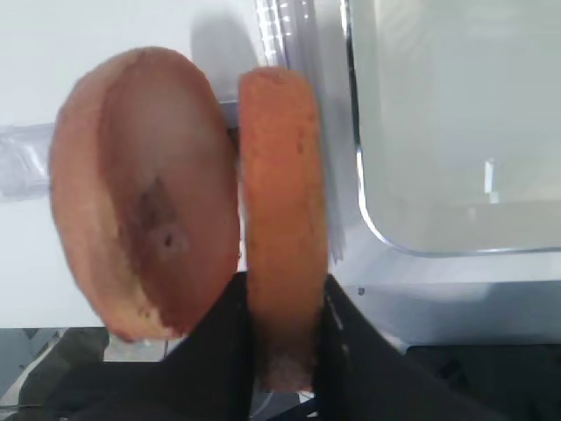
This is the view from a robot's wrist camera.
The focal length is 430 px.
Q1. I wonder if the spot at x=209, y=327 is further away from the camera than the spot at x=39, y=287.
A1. No.

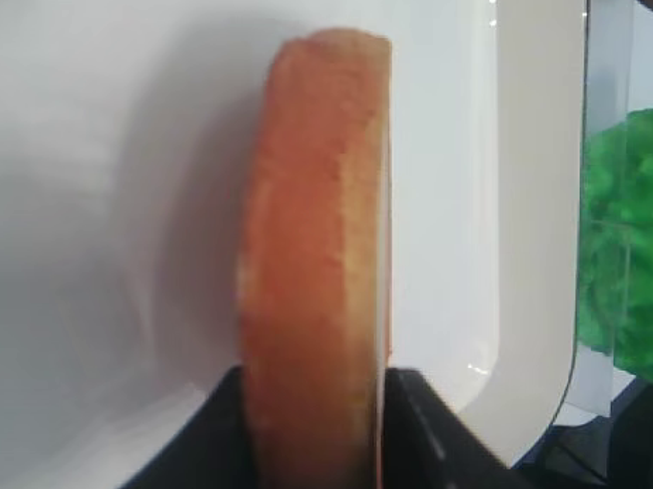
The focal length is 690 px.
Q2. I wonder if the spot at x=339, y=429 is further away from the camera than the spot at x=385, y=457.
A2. No.

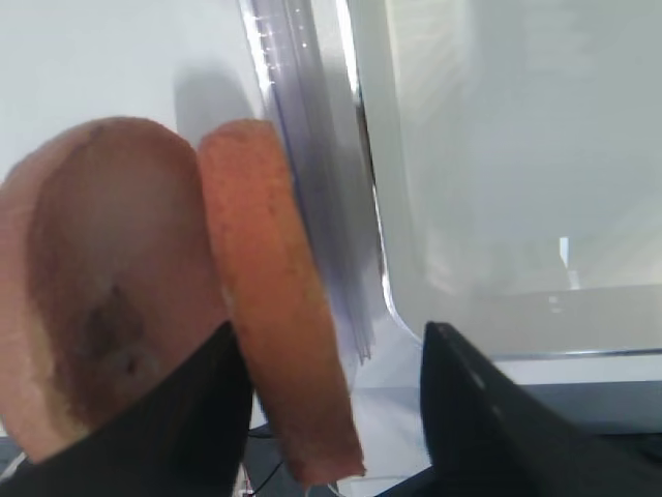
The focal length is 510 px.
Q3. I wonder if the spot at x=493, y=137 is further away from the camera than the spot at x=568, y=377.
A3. No.

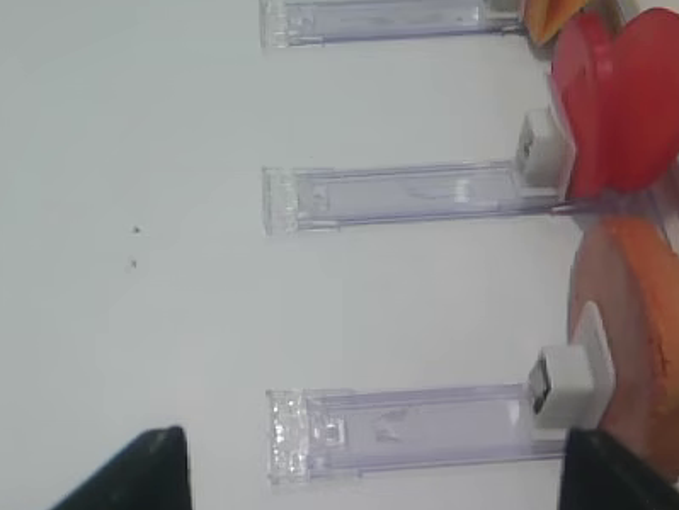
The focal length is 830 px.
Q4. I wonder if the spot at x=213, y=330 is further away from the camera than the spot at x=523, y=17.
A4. No.

